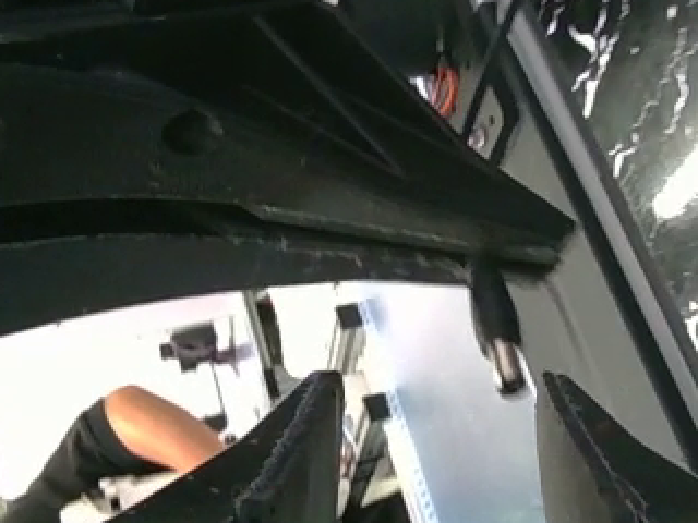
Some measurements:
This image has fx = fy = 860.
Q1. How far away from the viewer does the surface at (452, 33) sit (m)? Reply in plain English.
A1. From the lens, the surface at (452, 33) is about 0.496 m away.

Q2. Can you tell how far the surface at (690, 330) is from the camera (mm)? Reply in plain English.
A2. The surface at (690, 330) has a depth from the camera of 340 mm.

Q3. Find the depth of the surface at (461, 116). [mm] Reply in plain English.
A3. The distance from the camera to the surface at (461, 116) is 511 mm.

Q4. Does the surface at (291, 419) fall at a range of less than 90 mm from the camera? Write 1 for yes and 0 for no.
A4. 0

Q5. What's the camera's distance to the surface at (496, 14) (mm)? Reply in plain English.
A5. From the lens, the surface at (496, 14) is about 459 mm away.

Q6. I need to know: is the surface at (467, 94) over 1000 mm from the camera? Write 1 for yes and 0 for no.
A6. 0

